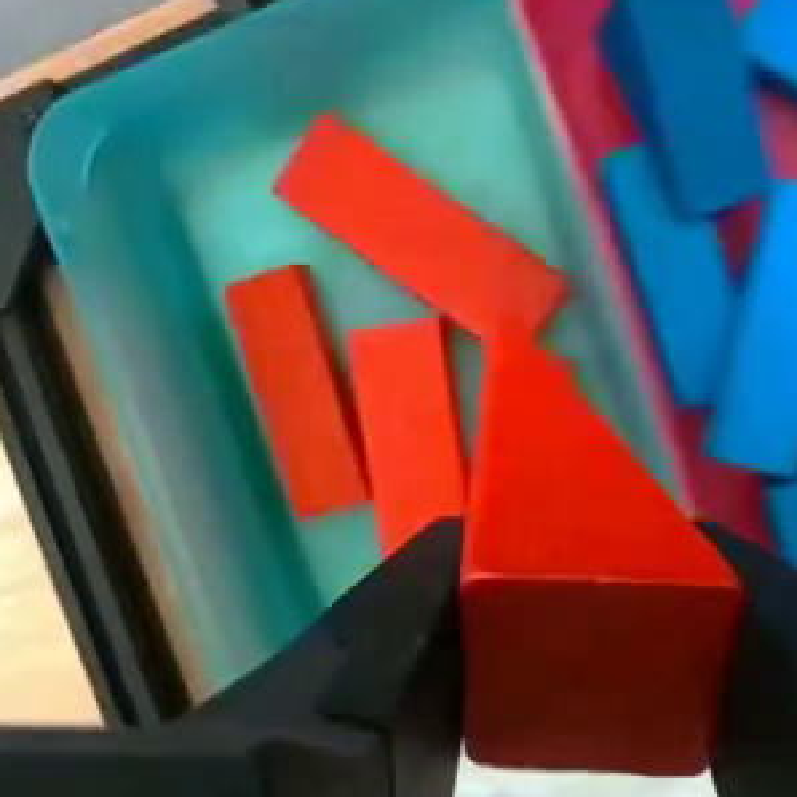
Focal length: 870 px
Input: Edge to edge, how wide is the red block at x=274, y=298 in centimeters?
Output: 2.6 cm
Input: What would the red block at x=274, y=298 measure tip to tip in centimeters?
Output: 7.5 cm
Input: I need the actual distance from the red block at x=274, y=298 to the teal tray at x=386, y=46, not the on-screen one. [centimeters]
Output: 8.1 cm
